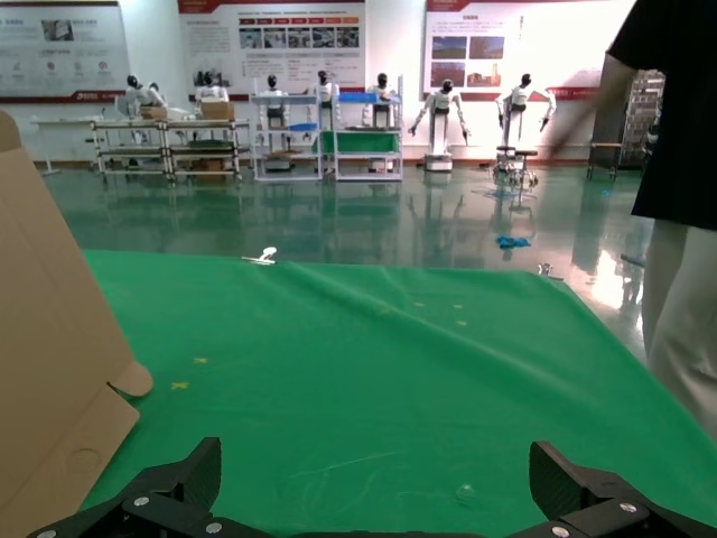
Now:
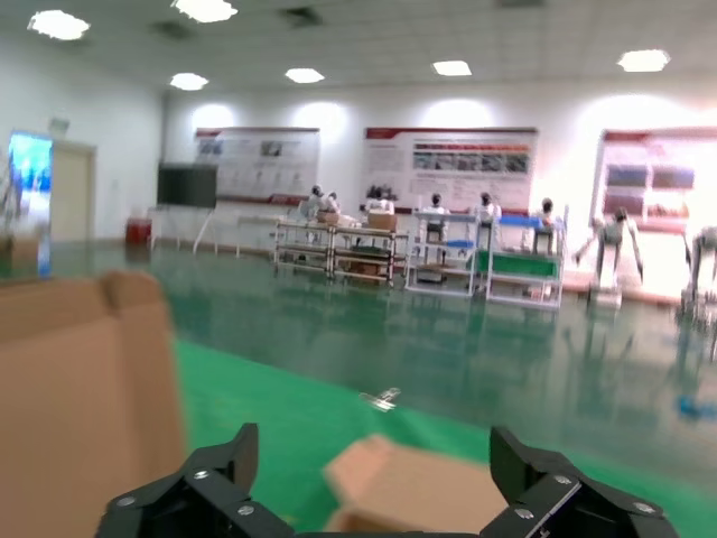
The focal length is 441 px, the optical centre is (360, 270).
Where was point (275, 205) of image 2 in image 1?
[82, 104]
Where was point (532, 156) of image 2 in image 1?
[363, 29]
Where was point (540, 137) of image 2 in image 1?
[368, 7]
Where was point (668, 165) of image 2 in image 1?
[483, 35]
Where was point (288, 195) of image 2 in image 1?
[98, 90]
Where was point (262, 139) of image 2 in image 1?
[41, 18]
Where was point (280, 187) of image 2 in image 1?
[85, 81]
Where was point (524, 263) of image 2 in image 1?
[367, 140]
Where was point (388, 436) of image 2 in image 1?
[275, 283]
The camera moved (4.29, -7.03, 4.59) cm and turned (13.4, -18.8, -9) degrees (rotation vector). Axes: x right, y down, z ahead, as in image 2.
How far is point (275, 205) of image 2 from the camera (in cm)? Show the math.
In image 1: (82, 104)
Lens distortion: small
With the camera's turn undone = (82, 104) rotated by (-13.4, 18.8, 9) degrees = (280, 204)
Disparity in x = 280 - 275 = 5 px, too small to triangulate
Depth ≈ 663.2 cm
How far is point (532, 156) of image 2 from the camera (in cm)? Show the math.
In image 1: (363, 29)
Lens distortion: small
With the camera's turn undone = (363, 29) rotated by (-13.4, 18.8, 9) degrees = (536, 153)
Disparity in x = 536 - 532 = 4 px, too small to triangulate
Depth ≈ 557.0 cm
